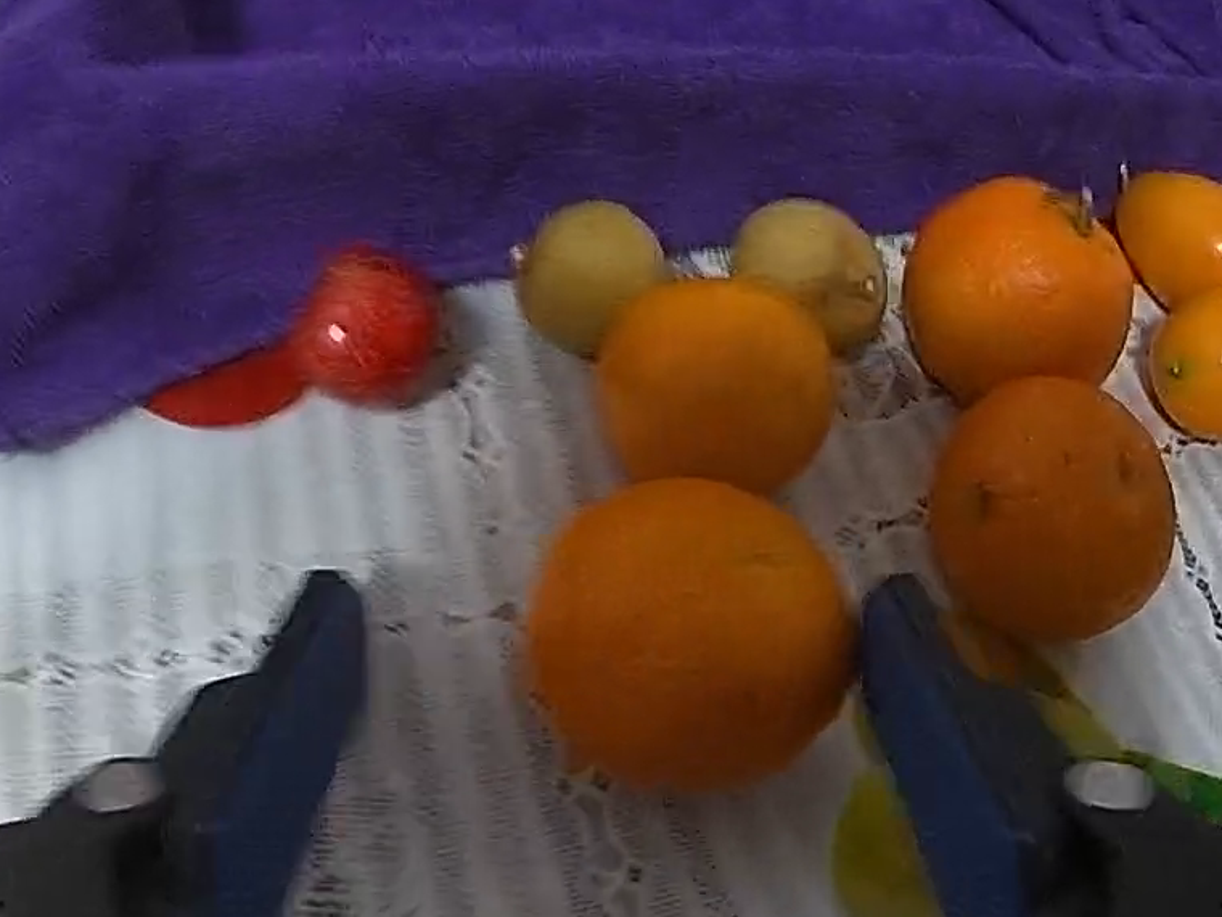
which is tinier in reality, the red fruit near (365,335) or the large orange near (687,641)? the red fruit
Compared to the large orange near (687,641), which way vertically is the red fruit near (365,335) in the image, down or up? up
Which side is the red fruit near (365,335) on compared to the large orange near (687,641) in the image, right or left? left
